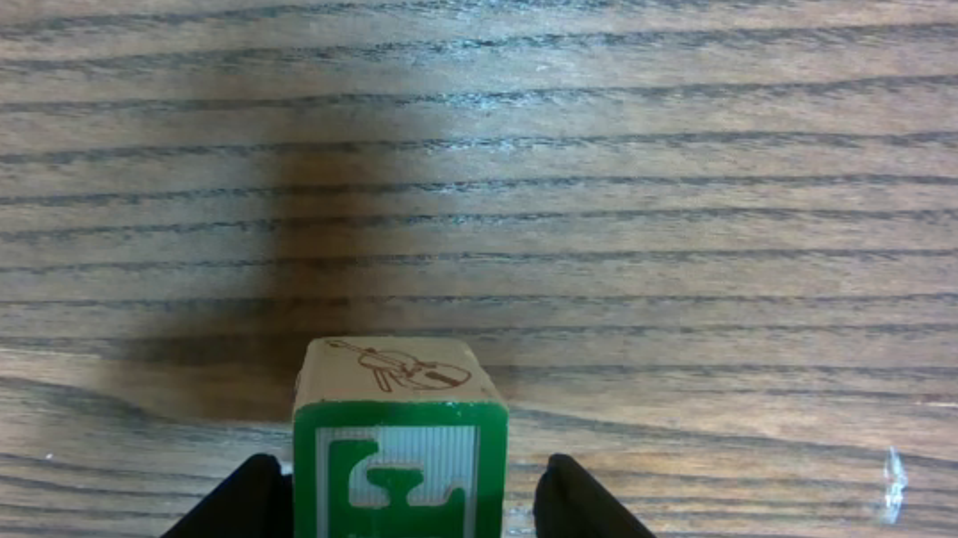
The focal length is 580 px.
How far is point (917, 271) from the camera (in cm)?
11.3
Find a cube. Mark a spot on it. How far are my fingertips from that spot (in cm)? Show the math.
Where the fingertips would meet: pixel (390, 487), depth ≈ 9.5 cm
Cube: pixel (401, 417), depth ≈ 7.8 cm
Forward = object depth − fingertip depth = 7.8 − 9.5 = -1.7 cm
Right of the fingertips ≈ 0.2 cm
Down from the fingertips ≈ -1.5 cm
Total distance = √(forward² + right² + down²) = √((-1.7)² + 0.2² + (-1.5)²) = 2.3 cm
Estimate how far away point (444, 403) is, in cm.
7.9
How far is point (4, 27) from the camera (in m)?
0.094
